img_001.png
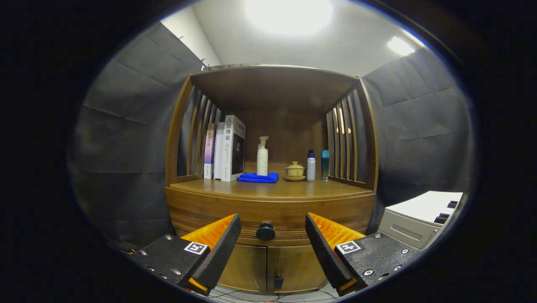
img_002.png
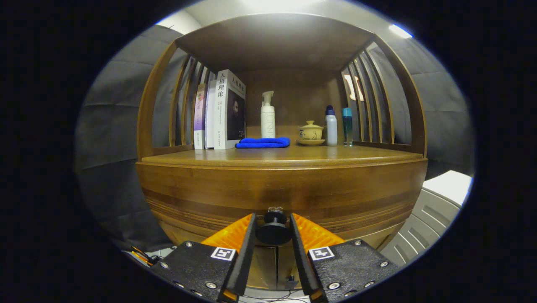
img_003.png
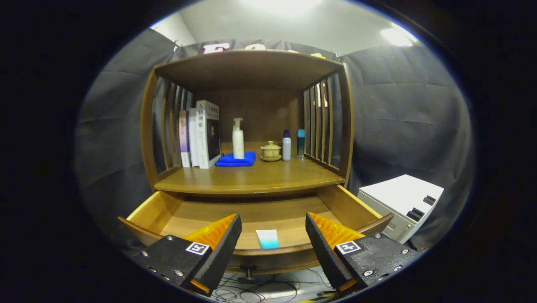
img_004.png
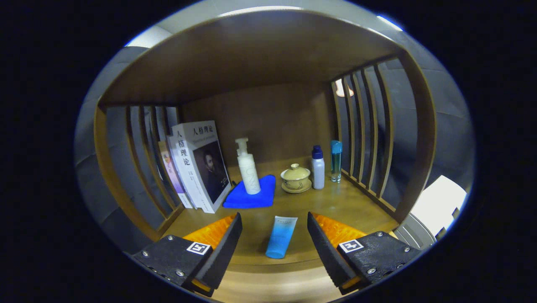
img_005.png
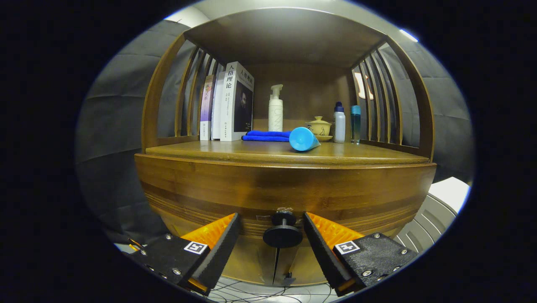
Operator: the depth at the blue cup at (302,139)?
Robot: around 17 cm
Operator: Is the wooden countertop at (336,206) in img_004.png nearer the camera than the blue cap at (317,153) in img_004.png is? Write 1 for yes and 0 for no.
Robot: 1
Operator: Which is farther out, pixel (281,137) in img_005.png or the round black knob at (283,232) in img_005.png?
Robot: pixel (281,137) in img_005.png
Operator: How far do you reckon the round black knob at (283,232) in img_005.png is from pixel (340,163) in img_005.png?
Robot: around 10 cm
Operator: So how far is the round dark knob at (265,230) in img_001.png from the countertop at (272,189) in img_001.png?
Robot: around 16 cm
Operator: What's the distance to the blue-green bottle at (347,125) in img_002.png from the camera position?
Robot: around 40 cm
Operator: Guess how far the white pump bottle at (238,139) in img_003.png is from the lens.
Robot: around 51 cm
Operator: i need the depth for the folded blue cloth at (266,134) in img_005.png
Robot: around 35 cm
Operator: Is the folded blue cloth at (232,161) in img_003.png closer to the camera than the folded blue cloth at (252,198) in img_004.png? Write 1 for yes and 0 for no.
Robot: 0
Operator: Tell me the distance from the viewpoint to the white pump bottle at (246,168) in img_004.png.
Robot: around 36 cm
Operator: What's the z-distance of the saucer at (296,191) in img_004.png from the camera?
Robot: around 36 cm
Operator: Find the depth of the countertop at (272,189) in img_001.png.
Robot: around 36 cm
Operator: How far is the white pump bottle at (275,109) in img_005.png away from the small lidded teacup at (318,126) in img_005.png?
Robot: around 14 cm
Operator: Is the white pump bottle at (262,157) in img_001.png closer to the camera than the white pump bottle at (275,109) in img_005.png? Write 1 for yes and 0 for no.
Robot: 0
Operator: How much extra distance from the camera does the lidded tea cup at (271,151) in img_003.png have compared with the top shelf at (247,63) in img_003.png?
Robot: around 22 cm
